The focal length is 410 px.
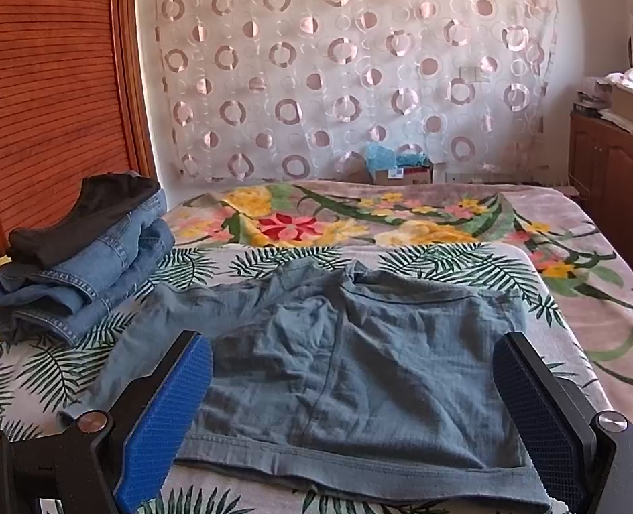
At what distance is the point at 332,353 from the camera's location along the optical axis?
0.356 m

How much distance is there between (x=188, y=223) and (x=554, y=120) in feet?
6.190

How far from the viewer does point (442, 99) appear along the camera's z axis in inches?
77.71

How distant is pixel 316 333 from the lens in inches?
15.10

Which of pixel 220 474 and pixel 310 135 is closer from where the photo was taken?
pixel 220 474

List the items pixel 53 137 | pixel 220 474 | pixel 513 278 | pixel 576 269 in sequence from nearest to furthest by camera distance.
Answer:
pixel 220 474, pixel 513 278, pixel 576 269, pixel 53 137

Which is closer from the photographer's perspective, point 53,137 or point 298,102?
point 53,137

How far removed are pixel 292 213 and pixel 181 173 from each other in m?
1.279

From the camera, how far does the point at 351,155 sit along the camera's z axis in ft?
7.190

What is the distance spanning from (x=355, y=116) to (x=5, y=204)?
5.677 ft

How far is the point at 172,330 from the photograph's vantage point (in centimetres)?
41.2

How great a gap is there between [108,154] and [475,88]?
68.35 inches

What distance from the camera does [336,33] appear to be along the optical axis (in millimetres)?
1918

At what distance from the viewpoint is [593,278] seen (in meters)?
0.842

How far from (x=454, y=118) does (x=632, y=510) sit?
219.6 centimetres

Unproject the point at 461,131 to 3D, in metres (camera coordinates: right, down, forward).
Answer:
(0.753, -0.651, 2.004)

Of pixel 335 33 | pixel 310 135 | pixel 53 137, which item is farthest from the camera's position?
pixel 310 135

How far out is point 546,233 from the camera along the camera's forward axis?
42.63 inches

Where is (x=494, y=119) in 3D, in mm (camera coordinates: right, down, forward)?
(917, -709, 1928)

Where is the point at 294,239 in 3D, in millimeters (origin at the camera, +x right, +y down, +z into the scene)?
(-70, -53, 1286)

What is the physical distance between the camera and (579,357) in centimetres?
30.5

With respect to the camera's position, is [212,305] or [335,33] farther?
[335,33]

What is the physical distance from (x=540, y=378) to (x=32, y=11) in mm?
1316
